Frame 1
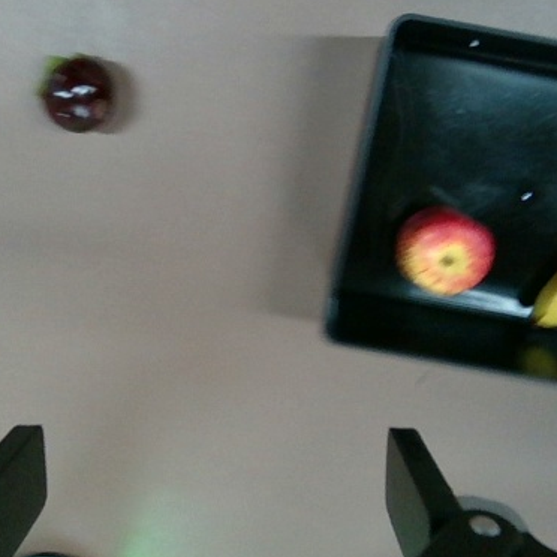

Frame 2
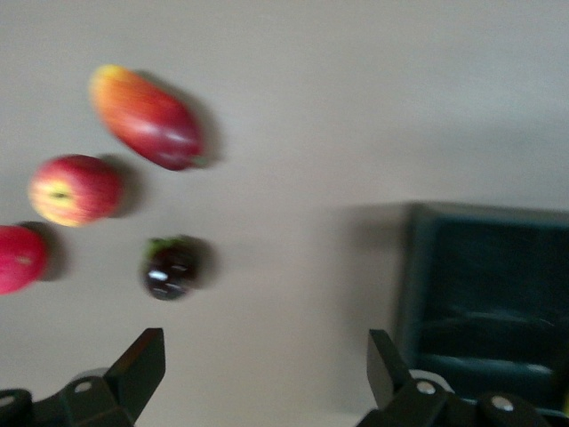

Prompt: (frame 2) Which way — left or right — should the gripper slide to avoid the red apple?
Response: right

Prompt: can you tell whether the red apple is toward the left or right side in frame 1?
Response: right

